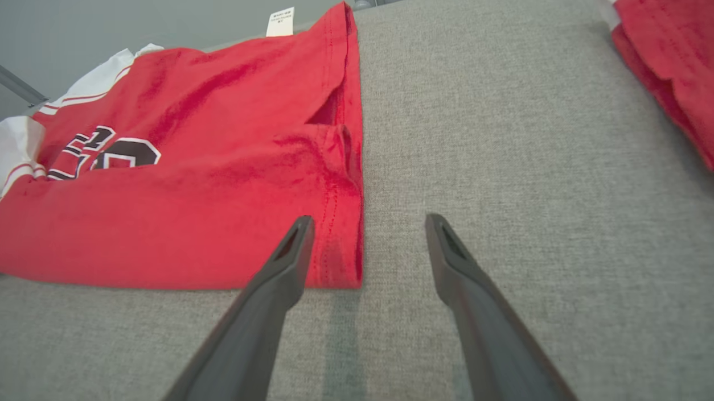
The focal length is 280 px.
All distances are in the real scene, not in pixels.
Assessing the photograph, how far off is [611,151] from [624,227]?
0.04m

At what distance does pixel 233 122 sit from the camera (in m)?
0.20

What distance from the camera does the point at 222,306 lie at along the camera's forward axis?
13.8 centimetres

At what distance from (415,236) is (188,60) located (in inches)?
10.36

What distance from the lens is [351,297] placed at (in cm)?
12.4

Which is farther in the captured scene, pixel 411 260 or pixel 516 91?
pixel 516 91

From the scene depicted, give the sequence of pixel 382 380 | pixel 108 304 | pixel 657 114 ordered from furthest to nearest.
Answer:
pixel 108 304 > pixel 657 114 > pixel 382 380

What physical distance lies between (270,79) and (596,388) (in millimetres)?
248

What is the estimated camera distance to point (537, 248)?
115mm

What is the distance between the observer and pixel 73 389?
140mm

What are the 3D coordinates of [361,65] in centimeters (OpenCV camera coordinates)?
(0.4, -10.0, 20.6)

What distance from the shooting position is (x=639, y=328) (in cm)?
9.4

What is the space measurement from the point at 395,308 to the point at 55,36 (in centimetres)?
97.5

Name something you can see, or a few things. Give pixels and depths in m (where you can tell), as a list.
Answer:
- red cloth (671, 71): 0.120 m
- white label (279, 21)
- garment (165, 224): 0.164 m

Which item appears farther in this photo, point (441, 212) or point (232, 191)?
point (232, 191)

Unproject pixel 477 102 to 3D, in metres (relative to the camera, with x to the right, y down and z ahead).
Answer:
(0.069, -0.056, 0.159)

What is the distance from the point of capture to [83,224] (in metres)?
0.18

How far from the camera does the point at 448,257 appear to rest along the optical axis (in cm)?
8.2
